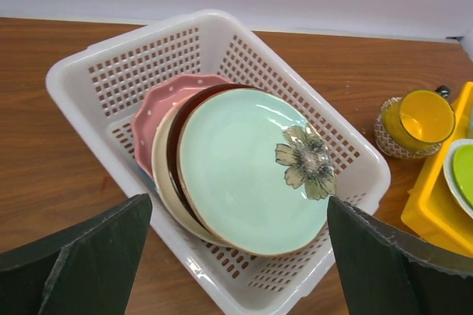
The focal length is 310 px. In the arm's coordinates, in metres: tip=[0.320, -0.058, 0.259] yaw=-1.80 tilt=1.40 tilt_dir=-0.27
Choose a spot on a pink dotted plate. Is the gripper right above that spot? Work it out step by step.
Pink dotted plate: pixel (167, 93)
Where the gripper would land: (205, 263)
Error right in the image ≈ -0.065 m
Error up in the image ≈ 0.226 m
Image right, in the arm's axes = (cos(yaw), sin(yaw)) = (cos(-1.80), sin(-1.80)) = (-0.227, -0.974)
Image up, in the arm's axes = (-sin(yaw), cos(yaw)) = (0.974, -0.227)
Move = error right × image right + error up × image up = -0.065 × (-0.227, -0.974) + 0.226 × (0.974, -0.227) = (0.235, 0.012) m
New position = tip + move = (0.320, -0.058) + (0.235, 0.012) = (0.555, -0.046) m
Length of the move = √(0.235² + 0.012²) = 0.235 m
Lined up (within 0.02 m)? 0.235 ≥ 0.02, so no
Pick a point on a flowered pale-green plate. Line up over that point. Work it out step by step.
Flowered pale-green plate: pixel (257, 175)
Where the gripper would land: (205, 263)
Error right in the image ≈ 0.055 m
Error up in the image ≈ 0.107 m
Image right, in the arm's axes = (cos(yaw), sin(yaw)) = (cos(-1.80), sin(-1.80)) = (-0.227, -0.974)
Image up, in the arm's axes = (-sin(yaw), cos(yaw)) = (0.974, -0.227)
Move = error right × image right + error up × image up = 0.055 × (-0.227, -0.974) + 0.107 × (0.974, -0.227) = (0.092, -0.078) m
New position = tip + move = (0.320, -0.058) + (0.092, -0.078) = (0.412, -0.136) m
Length of the move = √(0.092² + (-0.078)²) = 0.121 m
Lined up already (within 0.02 m)? 0.121 ≥ 0.02, so no
